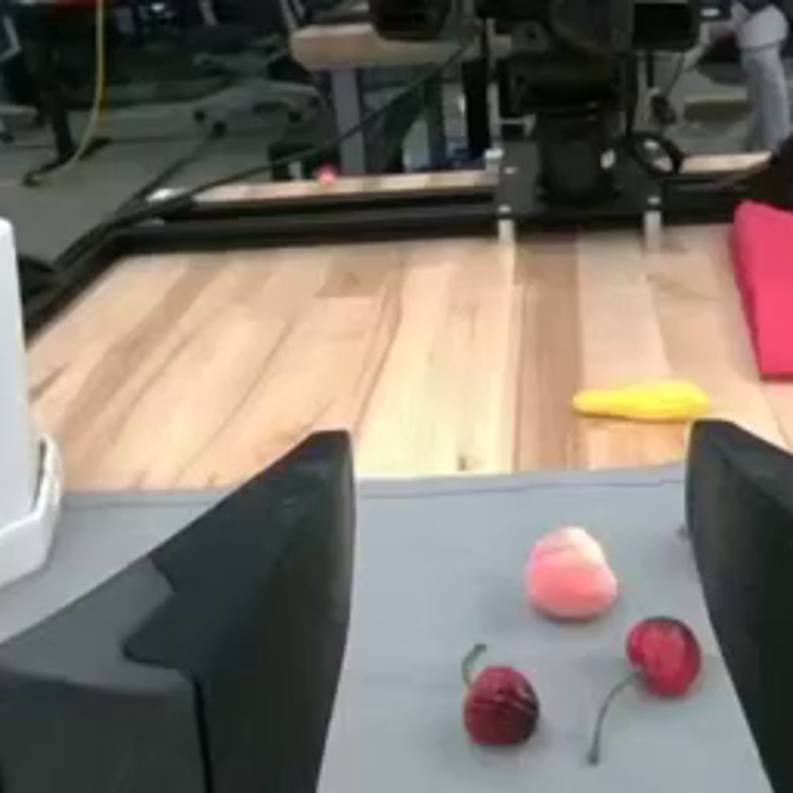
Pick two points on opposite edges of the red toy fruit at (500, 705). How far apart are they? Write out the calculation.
Physical span ≈ 2.3 cm
Edges: (500, 667), (500, 744)
Span in the image = 744 - 667 = 77 px
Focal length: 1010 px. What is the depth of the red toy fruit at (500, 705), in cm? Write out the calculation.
Distance = focal length * physical span / span in the image = 1010 * 2.3 / 77 = 30.2 cm
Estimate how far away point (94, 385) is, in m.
0.586
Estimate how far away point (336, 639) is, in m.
0.095
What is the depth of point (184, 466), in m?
0.488
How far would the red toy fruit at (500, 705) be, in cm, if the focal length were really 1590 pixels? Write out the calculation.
Distance = focal length * physical span / span in the image = 1590 * 2.3 / 77 = 47.5 cm
